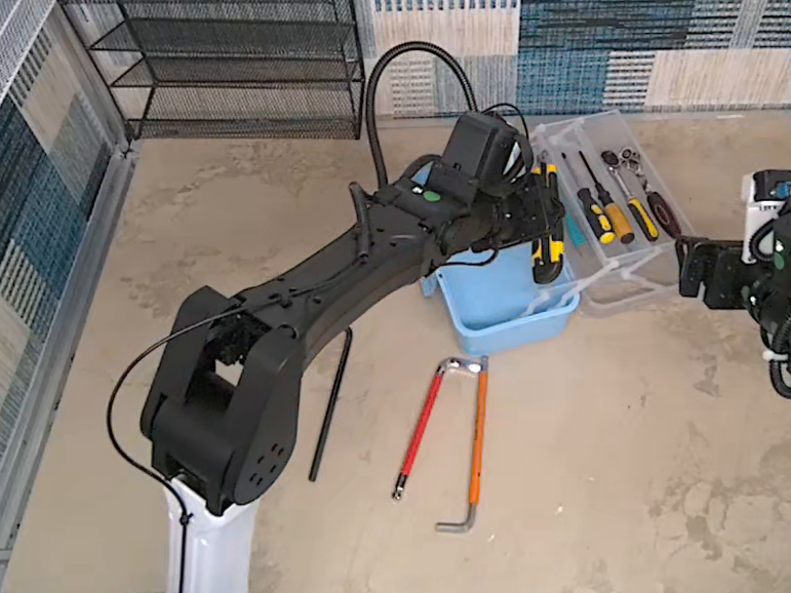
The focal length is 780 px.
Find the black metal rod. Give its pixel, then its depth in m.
(314, 467), 0.890 m
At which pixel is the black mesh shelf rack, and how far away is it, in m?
(201, 24), 1.125 m
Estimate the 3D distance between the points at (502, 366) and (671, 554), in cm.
27.8
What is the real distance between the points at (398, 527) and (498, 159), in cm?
42.2
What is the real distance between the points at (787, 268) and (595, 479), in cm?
35.4
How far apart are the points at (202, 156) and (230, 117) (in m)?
0.079
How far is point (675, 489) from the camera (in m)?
0.867
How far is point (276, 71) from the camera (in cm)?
118.8
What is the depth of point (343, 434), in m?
0.918
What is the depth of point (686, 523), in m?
0.847
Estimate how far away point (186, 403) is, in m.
0.528
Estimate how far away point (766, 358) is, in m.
0.660
